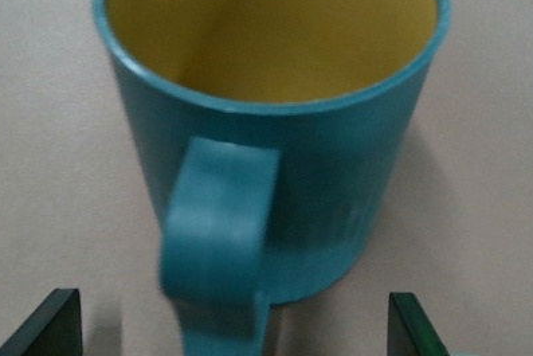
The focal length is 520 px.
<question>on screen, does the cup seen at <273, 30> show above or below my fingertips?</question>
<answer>above</answer>
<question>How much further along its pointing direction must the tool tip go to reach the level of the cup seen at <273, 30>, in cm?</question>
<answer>about 1.3 centimeters</answer>
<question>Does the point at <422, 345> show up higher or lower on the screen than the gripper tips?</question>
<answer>lower</answer>
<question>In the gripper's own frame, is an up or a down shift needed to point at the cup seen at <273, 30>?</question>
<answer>up</answer>
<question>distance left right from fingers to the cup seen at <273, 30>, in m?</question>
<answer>right by 0.011 meters</answer>
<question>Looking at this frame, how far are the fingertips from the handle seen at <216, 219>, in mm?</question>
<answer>about 83 millimeters</answer>
